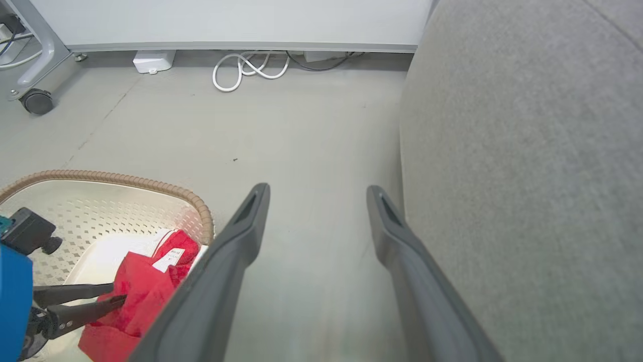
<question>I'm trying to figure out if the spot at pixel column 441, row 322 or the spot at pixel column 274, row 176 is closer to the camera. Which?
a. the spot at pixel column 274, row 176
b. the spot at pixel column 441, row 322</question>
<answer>b. the spot at pixel column 441, row 322</answer>
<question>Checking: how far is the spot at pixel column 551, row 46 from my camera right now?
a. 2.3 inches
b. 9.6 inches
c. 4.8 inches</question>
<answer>c. 4.8 inches</answer>
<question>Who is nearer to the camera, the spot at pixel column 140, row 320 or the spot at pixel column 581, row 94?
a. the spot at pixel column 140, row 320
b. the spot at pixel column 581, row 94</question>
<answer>b. the spot at pixel column 581, row 94</answer>
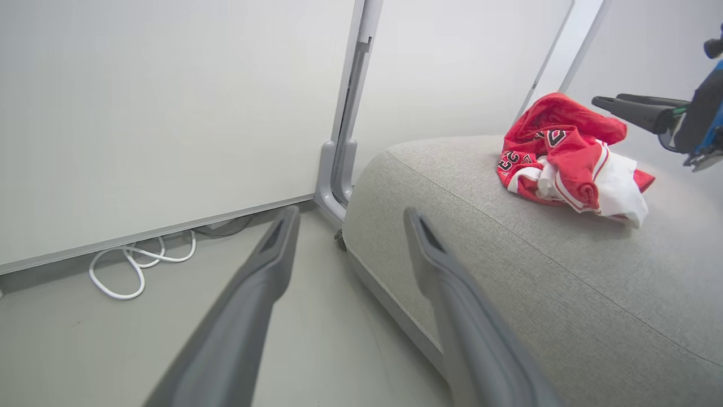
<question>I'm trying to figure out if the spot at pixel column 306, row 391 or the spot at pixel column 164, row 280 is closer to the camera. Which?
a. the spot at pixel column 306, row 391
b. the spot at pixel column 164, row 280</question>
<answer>a. the spot at pixel column 306, row 391</answer>
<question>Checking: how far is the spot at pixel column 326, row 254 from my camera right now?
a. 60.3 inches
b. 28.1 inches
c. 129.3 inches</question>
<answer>b. 28.1 inches</answer>
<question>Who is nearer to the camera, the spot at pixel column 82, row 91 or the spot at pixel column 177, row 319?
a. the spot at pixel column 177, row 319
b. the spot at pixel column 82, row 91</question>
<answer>b. the spot at pixel column 82, row 91</answer>
